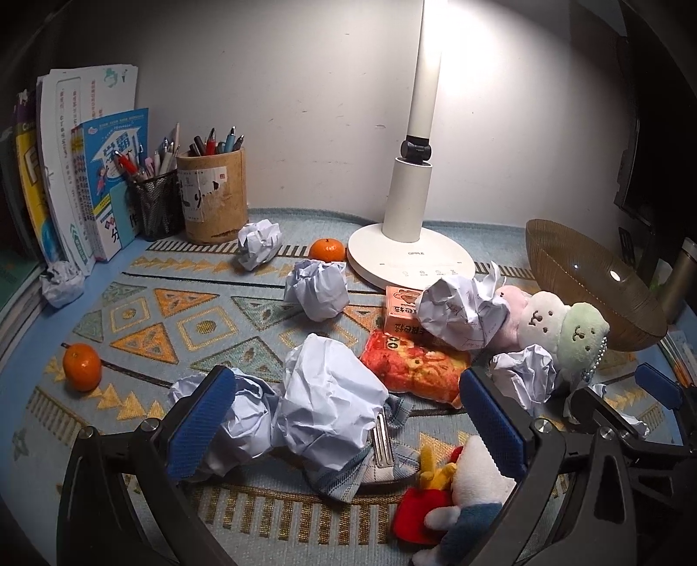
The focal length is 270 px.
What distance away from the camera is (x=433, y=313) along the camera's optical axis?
0.593ft

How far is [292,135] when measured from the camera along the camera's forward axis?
32.8 cm

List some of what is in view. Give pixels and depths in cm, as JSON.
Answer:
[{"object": "orange snack bag", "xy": [414, 366], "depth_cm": 17.5}, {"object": "patterned mat", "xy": [131, 314], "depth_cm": 21.2}, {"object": "metal clip", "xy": [384, 440], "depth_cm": 13.6}, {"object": "orange box", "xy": [403, 314], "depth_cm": 20.6}, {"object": "white desk lamp", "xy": [410, 257], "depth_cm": 30.4}, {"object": "large paper ball", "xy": [331, 401], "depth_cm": 11.7}]

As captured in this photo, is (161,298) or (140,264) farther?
(140,264)

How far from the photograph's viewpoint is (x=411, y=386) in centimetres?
17.3

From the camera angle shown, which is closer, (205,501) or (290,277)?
(205,501)

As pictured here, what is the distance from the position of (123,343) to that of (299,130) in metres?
0.340

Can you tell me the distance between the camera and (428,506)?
3.97 inches

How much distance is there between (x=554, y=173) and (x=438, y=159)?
0.225 m

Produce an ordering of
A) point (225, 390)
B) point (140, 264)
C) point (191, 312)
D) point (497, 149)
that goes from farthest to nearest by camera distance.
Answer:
point (497, 149), point (140, 264), point (191, 312), point (225, 390)

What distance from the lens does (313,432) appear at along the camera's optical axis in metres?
0.109

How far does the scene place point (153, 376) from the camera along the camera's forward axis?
0.164 meters

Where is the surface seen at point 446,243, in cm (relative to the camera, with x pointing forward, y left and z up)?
(34.3, -13.7, 6.5)

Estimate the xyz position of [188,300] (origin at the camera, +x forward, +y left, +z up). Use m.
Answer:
(0.239, 0.159, -0.009)

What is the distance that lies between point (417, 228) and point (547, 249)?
0.236 m

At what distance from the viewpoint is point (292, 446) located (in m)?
0.111

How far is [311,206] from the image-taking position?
39.4 centimetres
